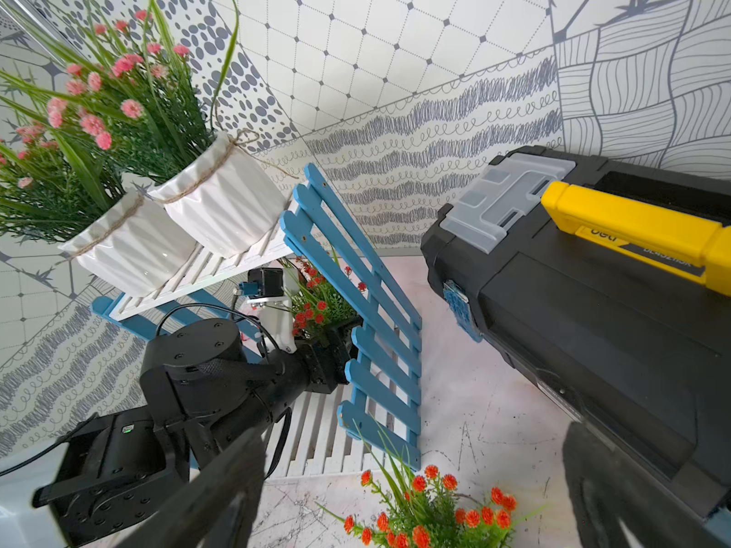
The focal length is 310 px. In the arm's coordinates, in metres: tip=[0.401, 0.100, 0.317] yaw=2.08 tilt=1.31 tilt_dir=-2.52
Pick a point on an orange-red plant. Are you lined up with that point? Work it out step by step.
Orange-red plant: at (316, 304)
Where the gripper would land, going straight down: (509, 534)
Offset right in the picture ≈ -0.176 m
Offset up in the picture ≈ 0.207 m
Picture right, in the arm's axes = (cos(yaw), sin(yaw)) = (cos(2.08), sin(2.08)) = (-0.487, 0.873)
Picture up, in the arm's axes = (-sin(yaw), cos(yaw)) = (-0.873, -0.487)
Move = offset right · picture right + offset up · picture up = -0.176 · (-0.487, 0.873) + 0.207 · (-0.873, -0.487) = (-0.095, -0.254) m
New position = tip + move = (0.401, 0.100) + (-0.095, -0.254) = (0.306, -0.154) m
Distance to move = √((-0.095)² + (-0.254)²) = 0.271 m
Lined up (within 0.02 m)? 0.271 ≥ 0.02, so no
